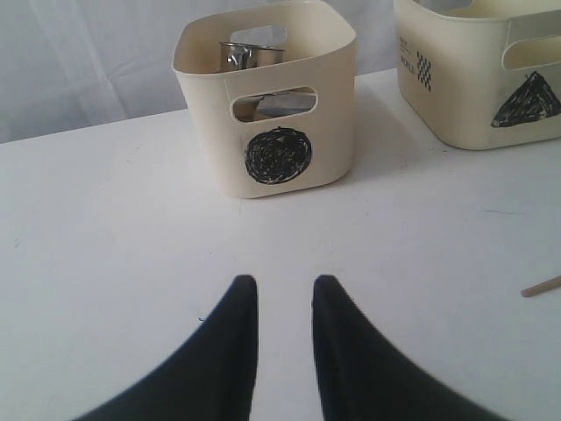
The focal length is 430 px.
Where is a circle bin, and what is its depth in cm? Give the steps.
Location: (211, 124)
Opposite edges: (192, 115), (353, 83)
Size in pixels = √((353 − 192)² + (115 − 83)²) = 164 px
Real size ≈ 15.5 cm
Distance = focal length × real size / size in pixels = 430 × 15.5 / 164 = 40.6 cm
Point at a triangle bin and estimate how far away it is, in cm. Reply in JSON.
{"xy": [455, 88], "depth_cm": 45.0}
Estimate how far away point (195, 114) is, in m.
0.411
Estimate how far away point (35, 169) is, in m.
0.612
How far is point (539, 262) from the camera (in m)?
0.345
